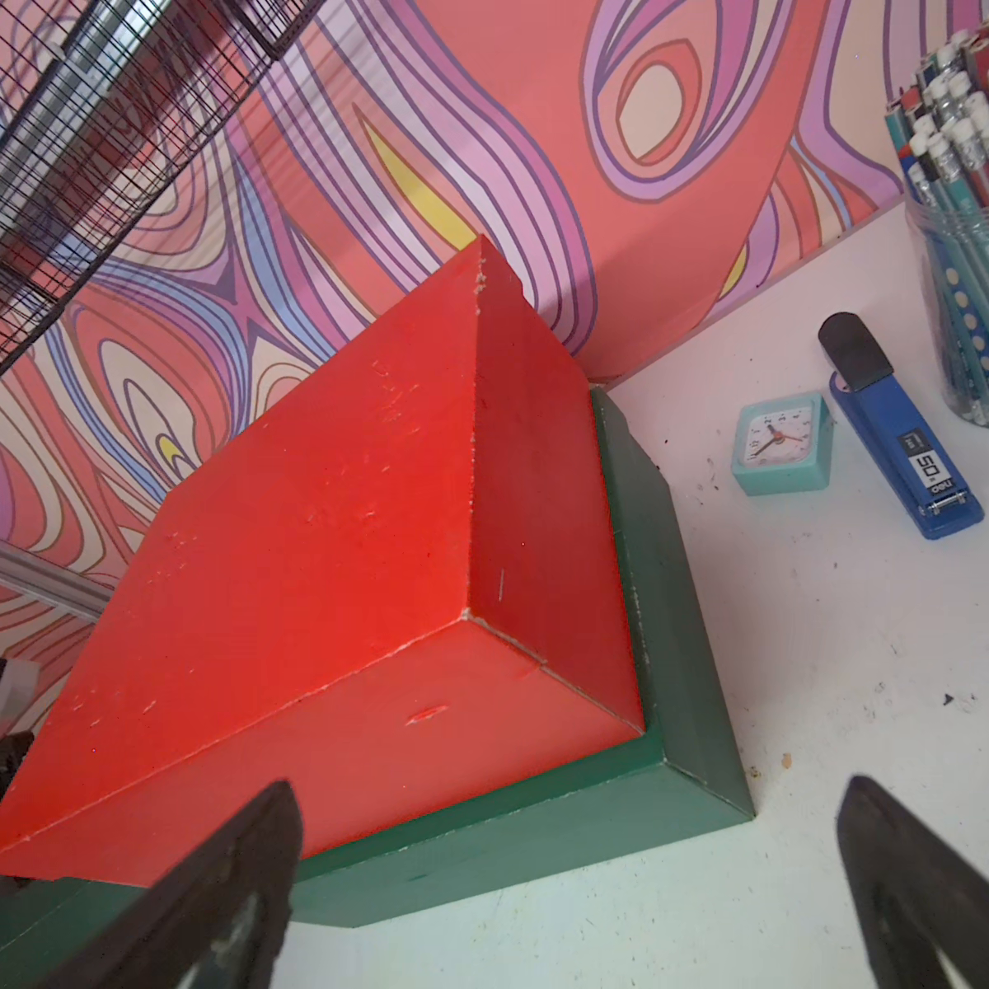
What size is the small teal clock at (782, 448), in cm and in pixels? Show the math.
Physical span ≈ 6.8 cm
Opposite edges: (778, 399), (787, 491)
Span in the image = √((787 - 778)² + (491 - 399)²) = 92 px
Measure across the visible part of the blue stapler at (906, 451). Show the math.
Physical span ≈ 15.3 cm
Opposite edges: (824, 321), (957, 531)
Span in the image = √((957 - 824)² + (531 - 321)²) = 249 px
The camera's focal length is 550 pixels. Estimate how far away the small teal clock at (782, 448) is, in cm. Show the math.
Depth = focal length · physical span / span in the image = 550 · 6.8 / 92 = 40.7 cm
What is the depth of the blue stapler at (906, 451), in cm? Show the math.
Depth = focal length · physical span / span in the image = 550 · 15.3 / 249 = 33.8 cm
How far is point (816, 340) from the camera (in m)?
0.467
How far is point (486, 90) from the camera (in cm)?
44.5
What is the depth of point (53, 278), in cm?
51.0
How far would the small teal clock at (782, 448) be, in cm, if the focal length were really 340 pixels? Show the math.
Depth = focal length · physical span / span in the image = 340 · 6.8 / 92 = 25.1 cm
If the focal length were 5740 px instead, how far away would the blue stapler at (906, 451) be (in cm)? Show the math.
Depth = focal length · physical span / span in the image = 5740 · 15.3 / 249 = 352.7 cm
